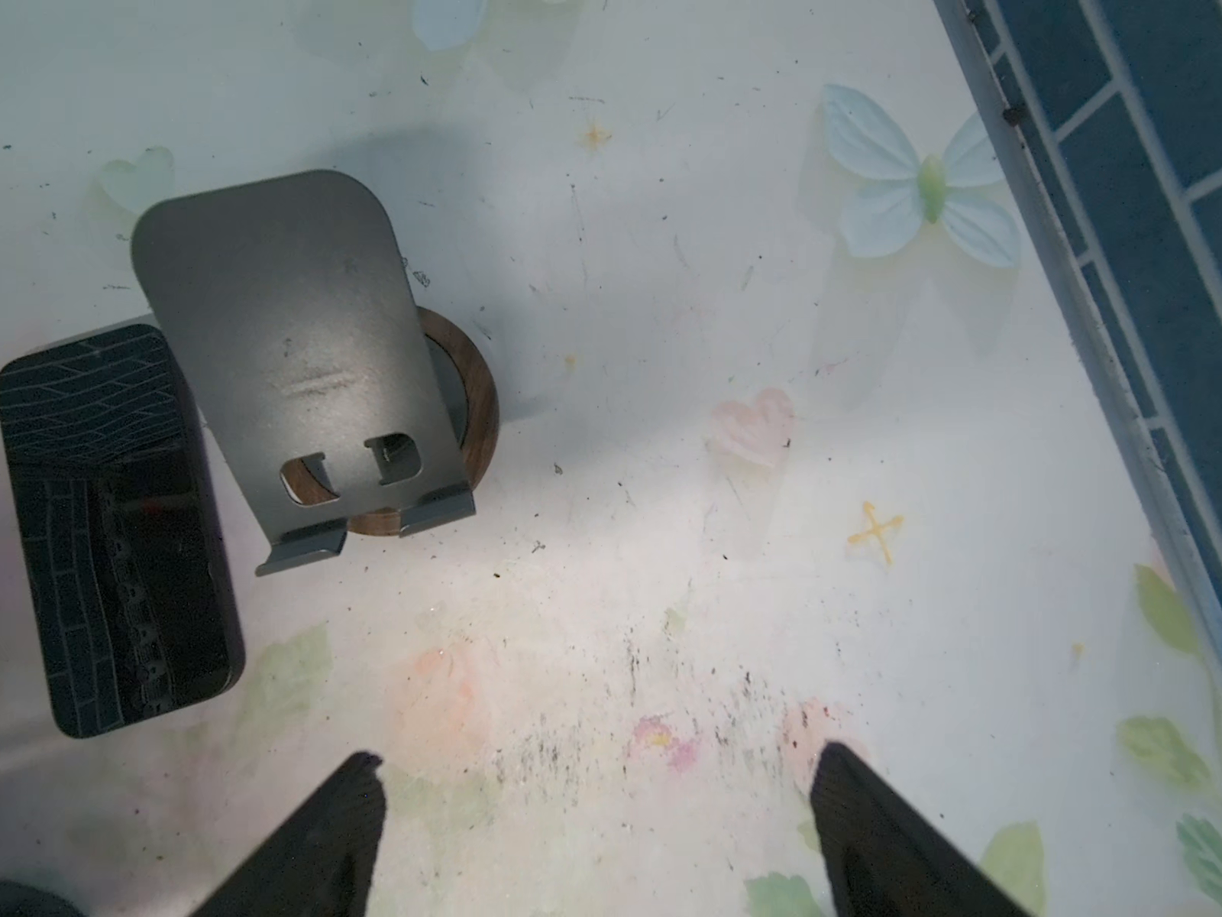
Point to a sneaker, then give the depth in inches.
This image doesn't seem to have a sneaker in it.
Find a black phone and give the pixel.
(x=114, y=532)
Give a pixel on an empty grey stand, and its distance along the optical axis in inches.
(x=289, y=358), 6.1 inches
